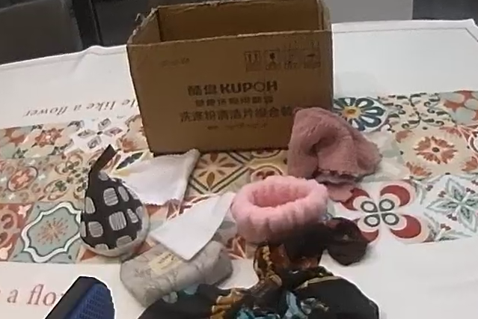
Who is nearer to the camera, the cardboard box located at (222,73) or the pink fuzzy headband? the pink fuzzy headband
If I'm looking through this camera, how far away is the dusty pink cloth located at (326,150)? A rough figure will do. 51 cm
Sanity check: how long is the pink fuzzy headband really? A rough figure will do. 9 cm
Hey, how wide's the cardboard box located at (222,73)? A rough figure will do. 23 cm
